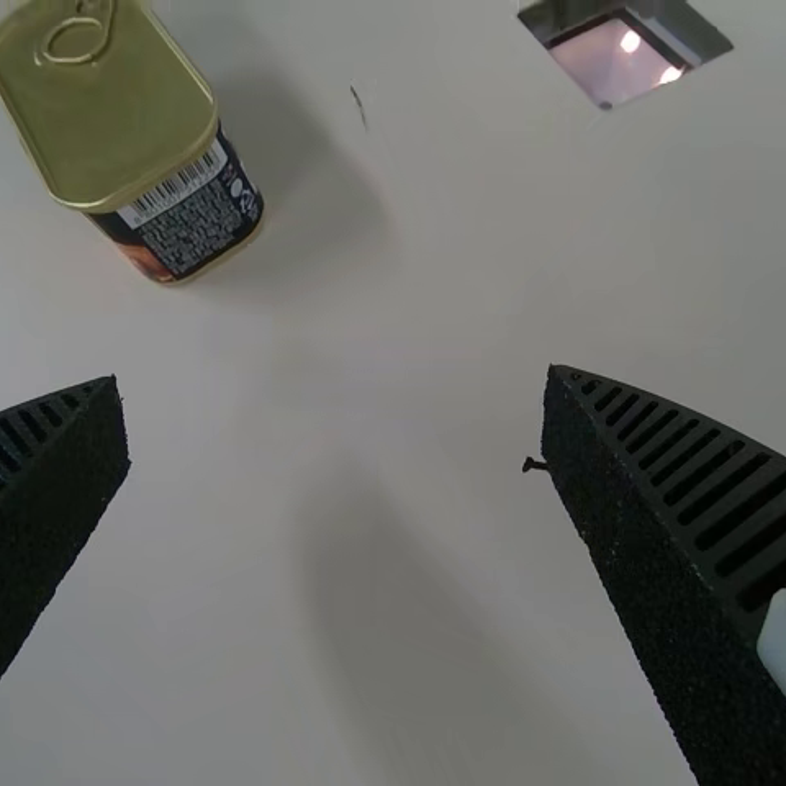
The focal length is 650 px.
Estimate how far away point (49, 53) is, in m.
0.211
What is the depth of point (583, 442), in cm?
10.6
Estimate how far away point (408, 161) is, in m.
0.230
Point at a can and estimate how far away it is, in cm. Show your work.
Position in the image: (105, 107)
Edge pixels: (41, 177), (207, 84)
Apparent span = √((207 − 41)² + (177 − 84)²) = 190 px
True span ≈ 5.7 cm
Distance from the camera = focal length × true span / apparent span = 650 × 5.7 / 190 = 19.5 cm
